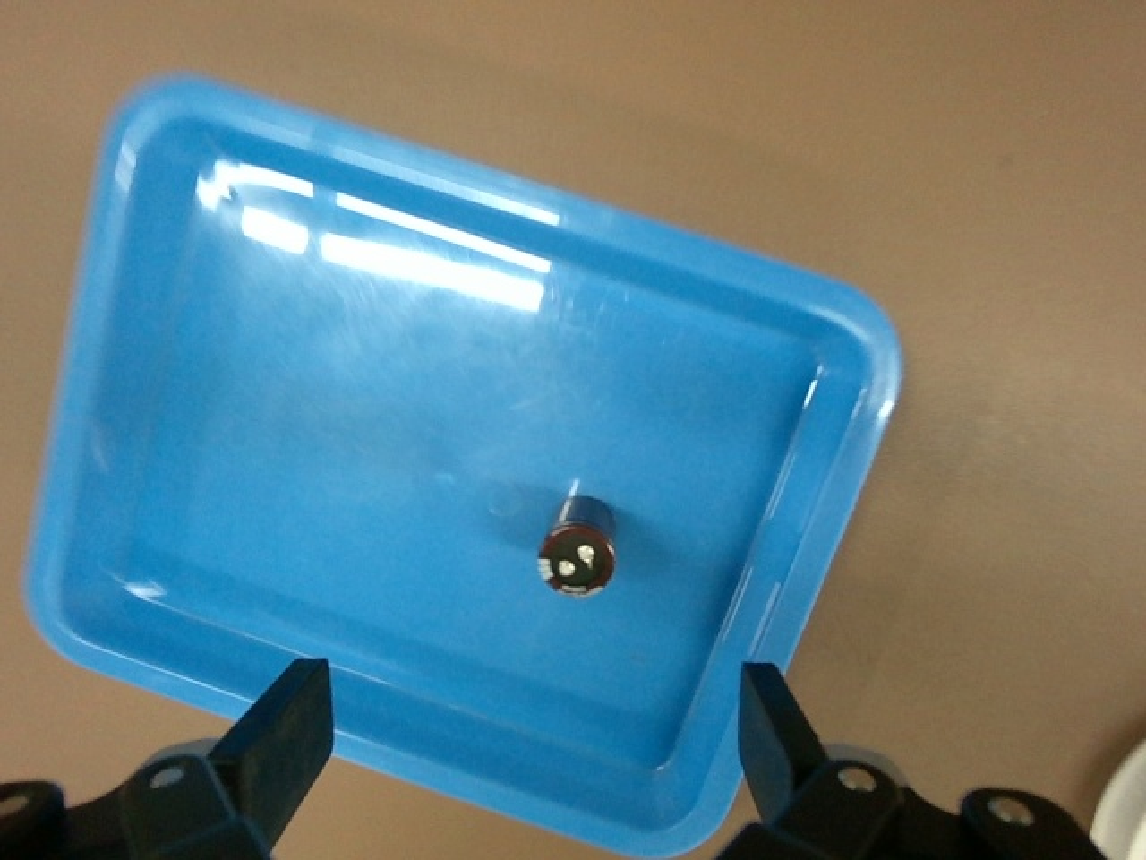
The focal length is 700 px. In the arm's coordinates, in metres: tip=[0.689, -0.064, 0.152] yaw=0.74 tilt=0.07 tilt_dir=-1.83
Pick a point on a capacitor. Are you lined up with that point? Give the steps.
Capacitor: at (577, 547)
Going straight down, the gripper lands at: (568, 564)
Offset right in the image ≈ 0.004 m
Offset up in the image ≈ 0.007 m
Image right, in the arm's axes = (cos(yaw), sin(yaw)) = (cos(0.74), sin(0.74)) = (0.738, 0.674)
Image up, in the arm's axes = (-sin(yaw), cos(yaw)) = (-0.674, 0.738)
Move = offset right × image right + offset up × image up = 0.004 × (0.738, 0.674) + 0.007 × (-0.674, 0.738) = (-0.002, 0.008) m
Goal = tip + move = (0.689, -0.064) + (-0.002, 0.008) = (0.687, -0.056) m
Length of the move = √((-0.002)² + 0.008²) = 0.008 m
Lined up (within 0.02 m)? 0.008 < 0.02, so yes
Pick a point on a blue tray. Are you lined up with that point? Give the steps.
Blue tray: at (144, 359)
Going straight down, the gripper lands at: (568, 564)
Offset right in the image ≈ -0.193 m
Offset up in the image ≈ 0.081 m
Image right, in the arm's axes = (cos(yaw), sin(yaw)) = (cos(0.74), sin(0.74)) = (0.738, 0.674)
Image up, in the arm's axes = (-sin(yaw), cos(yaw)) = (-0.674, 0.738)
Move = offset right × image right + offset up × image up = -0.193 × (0.738, 0.674) + 0.081 × (-0.674, 0.738) = (-0.197, -0.070) m
Goal = tip + move = (0.689, -0.064) + (-0.197, -0.070) = (0.492, -0.134) m
Length of the move = √((-0.197)² + (-0.070)²) = 0.209 m
Lined up (within 0.02 m)? 0.209 ≥ 0.02, so no
